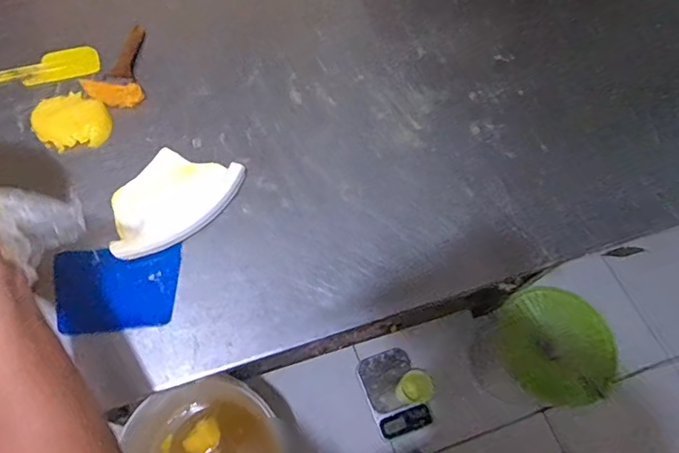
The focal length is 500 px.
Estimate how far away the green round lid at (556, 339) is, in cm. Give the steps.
Edges: (495, 346), (618, 347)
True size across the view ≈ 30.1 cm
Apparent size = √((618 − 495)² + (347 − 346)²) = 123 px
Distance from the camera = focal length × true size / apparent size = 500 × 30.1 / 123 = 122.4 cm
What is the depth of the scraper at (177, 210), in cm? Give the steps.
Edges: (129, 260), (234, 161)
True size across the view ≈ 16.2 cm
Apparent size = √((234 − 129)² + (260 − 161)²) = 144 px
Distance from the camera = focal length × true size / apparent size = 500 × 16.2 / 144 = 56.2 cm
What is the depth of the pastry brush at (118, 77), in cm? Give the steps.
Edges: (135, 26), (135, 106)
True size across the view ≈ 10.6 cm
Apparent size = 106 − 26 = 80 px
Distance from the camera = focal length × true size / apparent size = 500 × 10.6 / 80 = 66.2 cm
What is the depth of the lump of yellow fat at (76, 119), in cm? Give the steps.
Edges: (29, 122), (113, 122)
True size across the view ≈ 10.1 cm
Apparent size = 113 − 29 = 84 px
Distance from the camera = focal length × true size / apparent size = 500 × 10.1 / 84 = 60.1 cm
